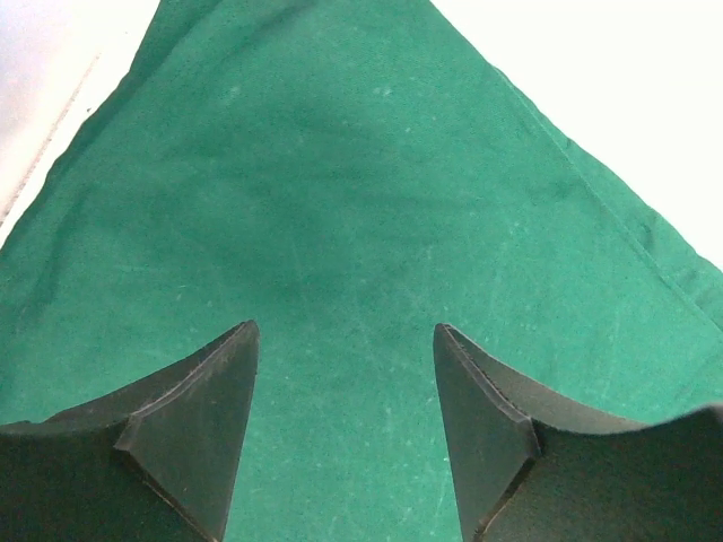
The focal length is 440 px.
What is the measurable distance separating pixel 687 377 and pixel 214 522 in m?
0.256

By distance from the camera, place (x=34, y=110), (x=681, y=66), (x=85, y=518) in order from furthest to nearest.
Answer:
(x=681, y=66)
(x=34, y=110)
(x=85, y=518)

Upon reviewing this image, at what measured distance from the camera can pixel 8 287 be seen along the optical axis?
0.193 metres

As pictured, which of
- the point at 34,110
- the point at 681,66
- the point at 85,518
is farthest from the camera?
the point at 681,66

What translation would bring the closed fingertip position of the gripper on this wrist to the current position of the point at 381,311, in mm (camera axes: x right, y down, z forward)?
(15, -2, 71)

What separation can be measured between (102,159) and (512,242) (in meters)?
0.191

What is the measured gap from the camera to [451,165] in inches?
8.15

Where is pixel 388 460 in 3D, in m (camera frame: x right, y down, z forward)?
(0.012, 0.098, 0.236)

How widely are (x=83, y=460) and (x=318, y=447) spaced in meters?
0.184

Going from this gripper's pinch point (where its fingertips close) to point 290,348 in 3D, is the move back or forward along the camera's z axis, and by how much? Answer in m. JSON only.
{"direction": "forward", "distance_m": 0.068}

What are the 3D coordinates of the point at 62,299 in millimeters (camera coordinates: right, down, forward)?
(-135, 10, 195)

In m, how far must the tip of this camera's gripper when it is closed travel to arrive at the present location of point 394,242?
0.076

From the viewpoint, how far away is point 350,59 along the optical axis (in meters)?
0.189

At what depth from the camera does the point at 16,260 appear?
0.192 m

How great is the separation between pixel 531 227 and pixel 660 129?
0.085 meters

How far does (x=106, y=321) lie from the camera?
20.0cm

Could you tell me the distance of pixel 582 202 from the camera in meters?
0.220

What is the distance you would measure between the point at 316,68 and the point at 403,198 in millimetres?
68

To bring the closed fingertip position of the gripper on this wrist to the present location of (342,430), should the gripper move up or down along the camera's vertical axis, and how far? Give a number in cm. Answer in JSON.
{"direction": "down", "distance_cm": 6.1}

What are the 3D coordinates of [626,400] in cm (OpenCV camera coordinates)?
(14.4, 6.9, 24.2)

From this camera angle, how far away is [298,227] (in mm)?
205

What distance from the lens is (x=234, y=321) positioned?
210 mm

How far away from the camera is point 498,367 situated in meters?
0.102

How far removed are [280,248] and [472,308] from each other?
10.1 centimetres

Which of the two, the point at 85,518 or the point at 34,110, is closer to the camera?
the point at 85,518

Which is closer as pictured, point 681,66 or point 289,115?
point 289,115
